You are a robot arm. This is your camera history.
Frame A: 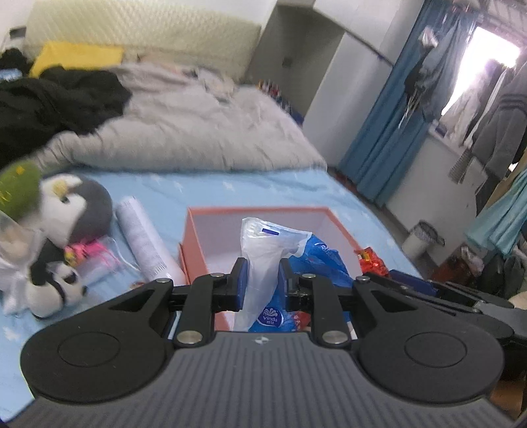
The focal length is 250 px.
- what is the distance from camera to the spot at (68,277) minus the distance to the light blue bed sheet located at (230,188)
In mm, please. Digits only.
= -398
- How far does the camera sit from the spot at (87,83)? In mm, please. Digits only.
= 615
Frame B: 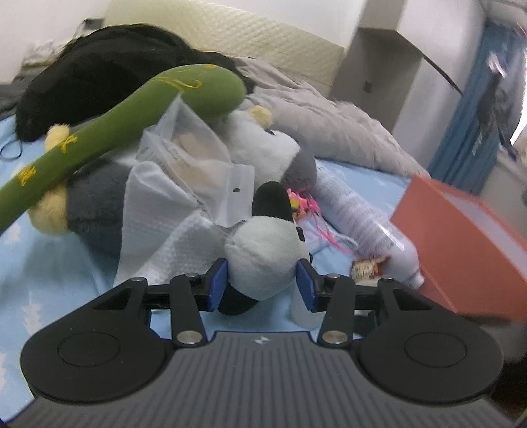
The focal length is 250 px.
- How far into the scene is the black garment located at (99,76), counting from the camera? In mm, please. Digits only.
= 292
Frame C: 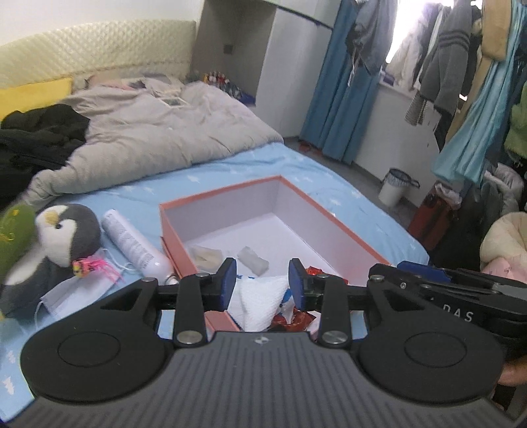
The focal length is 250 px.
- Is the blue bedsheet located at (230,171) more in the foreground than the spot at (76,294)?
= No.
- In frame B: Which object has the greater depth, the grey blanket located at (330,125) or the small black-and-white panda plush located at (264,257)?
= grey blanket
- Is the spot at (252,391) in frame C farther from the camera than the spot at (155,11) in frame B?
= No.
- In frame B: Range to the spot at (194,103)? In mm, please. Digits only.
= 181
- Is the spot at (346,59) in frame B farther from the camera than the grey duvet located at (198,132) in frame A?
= Yes.
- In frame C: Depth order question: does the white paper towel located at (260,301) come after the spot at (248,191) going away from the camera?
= No.
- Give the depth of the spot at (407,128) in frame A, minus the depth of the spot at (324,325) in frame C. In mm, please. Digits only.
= 1769
